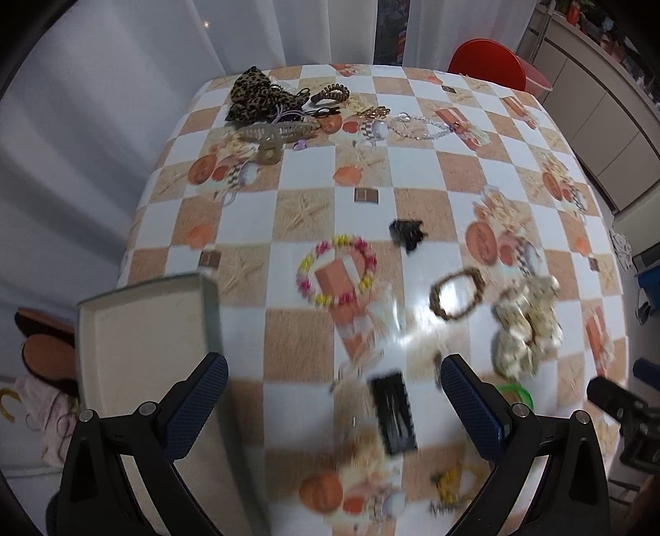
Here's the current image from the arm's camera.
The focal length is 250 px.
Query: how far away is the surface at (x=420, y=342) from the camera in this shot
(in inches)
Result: 8.4 in
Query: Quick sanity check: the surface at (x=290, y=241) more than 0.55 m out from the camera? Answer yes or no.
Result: no
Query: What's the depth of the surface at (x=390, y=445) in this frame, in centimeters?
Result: 18.7 cm
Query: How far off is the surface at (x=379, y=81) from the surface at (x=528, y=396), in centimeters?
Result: 49.3 cm
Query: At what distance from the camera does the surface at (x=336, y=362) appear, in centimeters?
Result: 21.3 cm
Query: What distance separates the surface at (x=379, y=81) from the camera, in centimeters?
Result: 32.7 cm
